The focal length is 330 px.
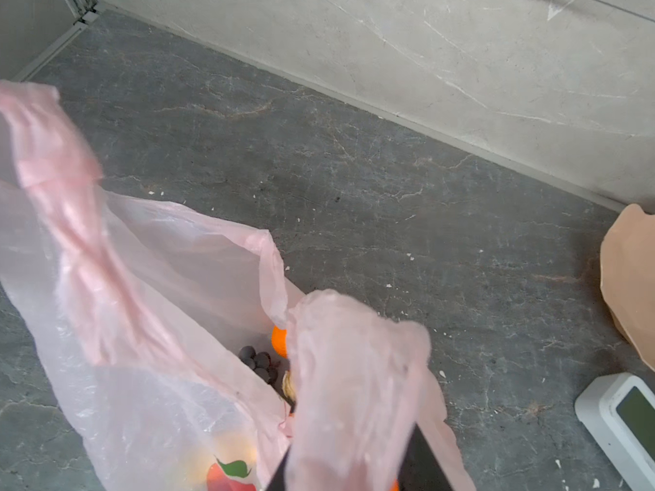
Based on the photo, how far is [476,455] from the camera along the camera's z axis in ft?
1.183

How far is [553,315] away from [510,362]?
9.6 centimetres

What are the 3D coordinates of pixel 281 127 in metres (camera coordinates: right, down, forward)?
(-0.070, -0.175, 0.531)

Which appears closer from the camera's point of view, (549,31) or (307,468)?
(307,468)

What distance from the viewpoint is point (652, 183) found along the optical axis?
0.469 m

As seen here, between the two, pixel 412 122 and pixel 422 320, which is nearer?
pixel 422 320

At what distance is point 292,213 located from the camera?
0.474 metres

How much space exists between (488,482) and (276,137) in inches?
20.36

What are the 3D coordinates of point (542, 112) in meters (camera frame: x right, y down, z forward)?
(0.322, -0.186, 0.456)

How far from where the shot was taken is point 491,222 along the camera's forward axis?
0.477 meters

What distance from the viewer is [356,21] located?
46.9 centimetres

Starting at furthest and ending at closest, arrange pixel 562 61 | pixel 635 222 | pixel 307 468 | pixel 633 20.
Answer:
pixel 635 222, pixel 562 61, pixel 633 20, pixel 307 468

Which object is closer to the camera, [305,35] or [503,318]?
[503,318]

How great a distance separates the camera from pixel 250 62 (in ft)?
1.908

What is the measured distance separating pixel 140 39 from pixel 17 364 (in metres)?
0.495

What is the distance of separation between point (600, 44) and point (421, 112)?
24.6 centimetres

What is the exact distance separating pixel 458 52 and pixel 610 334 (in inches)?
16.88

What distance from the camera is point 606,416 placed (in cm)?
33.5

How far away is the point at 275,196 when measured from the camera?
0.483 meters

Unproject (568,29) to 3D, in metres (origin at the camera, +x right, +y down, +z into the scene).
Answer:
(0.291, -0.244, 0.365)

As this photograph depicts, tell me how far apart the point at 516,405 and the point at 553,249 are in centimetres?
22.7

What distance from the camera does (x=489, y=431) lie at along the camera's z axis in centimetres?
37.0

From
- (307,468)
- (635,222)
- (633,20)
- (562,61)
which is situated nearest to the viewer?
(307,468)
